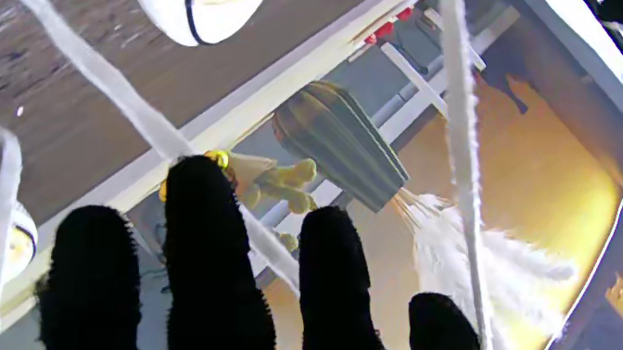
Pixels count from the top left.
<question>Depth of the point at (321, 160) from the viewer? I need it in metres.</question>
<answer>0.617m</answer>
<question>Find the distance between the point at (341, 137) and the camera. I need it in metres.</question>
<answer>0.638m</answer>
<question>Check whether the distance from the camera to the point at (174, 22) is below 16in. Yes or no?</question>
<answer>yes</answer>
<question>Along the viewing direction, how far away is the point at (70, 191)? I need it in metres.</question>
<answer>0.433m</answer>
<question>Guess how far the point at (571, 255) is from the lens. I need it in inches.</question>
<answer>29.1in</answer>
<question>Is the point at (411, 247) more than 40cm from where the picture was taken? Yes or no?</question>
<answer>yes</answer>
